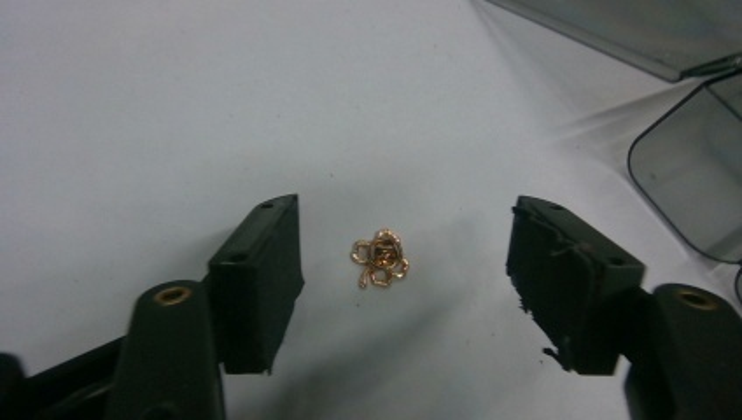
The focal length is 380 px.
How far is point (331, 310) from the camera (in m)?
0.117
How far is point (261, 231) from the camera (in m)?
0.079
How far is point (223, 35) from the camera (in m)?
0.164
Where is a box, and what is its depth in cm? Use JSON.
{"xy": [692, 174], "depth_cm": 17.6}
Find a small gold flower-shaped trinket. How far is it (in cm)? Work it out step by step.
Position in the image: (382, 258)
Edges: (371, 241), (388, 285)
Apparent span = sqrt((388 - 371)^2 + (285 - 241)^2) = 47 px
Physical span ≈ 1.6 cm
Depth = focal length * physical span / apparent span = 380 * 1.6 / 47 = 12.9 cm
